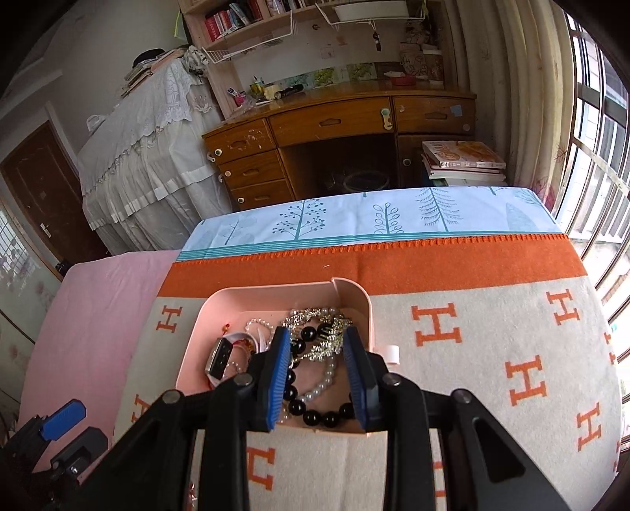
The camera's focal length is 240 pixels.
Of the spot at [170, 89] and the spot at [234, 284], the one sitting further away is the spot at [170, 89].
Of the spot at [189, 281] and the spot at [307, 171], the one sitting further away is the spot at [307, 171].
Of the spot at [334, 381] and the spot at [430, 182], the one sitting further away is the spot at [430, 182].
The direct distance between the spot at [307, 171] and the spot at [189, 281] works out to 101 cm.
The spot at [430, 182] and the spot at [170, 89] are 126 cm apart.
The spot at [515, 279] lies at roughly 21 cm from the camera.
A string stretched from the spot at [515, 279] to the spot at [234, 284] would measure 35 cm.
